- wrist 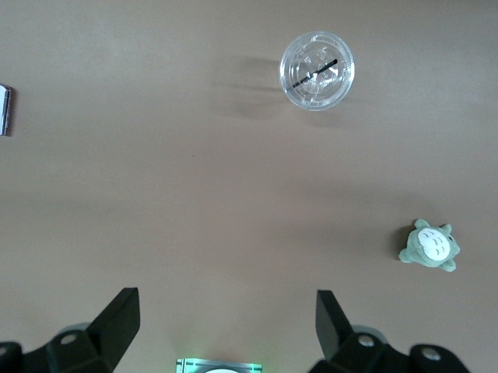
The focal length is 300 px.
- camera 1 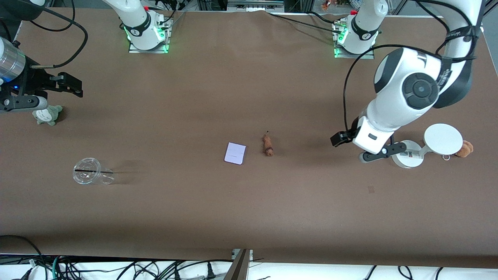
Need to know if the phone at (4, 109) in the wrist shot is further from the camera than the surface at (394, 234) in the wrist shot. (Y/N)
N

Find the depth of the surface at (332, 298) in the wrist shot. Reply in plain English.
Its depth is about 13.6 cm.

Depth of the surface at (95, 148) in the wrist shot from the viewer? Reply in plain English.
54.5 cm from the camera.

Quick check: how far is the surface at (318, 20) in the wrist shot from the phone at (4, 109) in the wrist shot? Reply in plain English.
About 55.6 cm, straight-line.

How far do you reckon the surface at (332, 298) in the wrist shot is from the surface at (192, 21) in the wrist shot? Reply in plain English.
I'd say 50.6 cm.

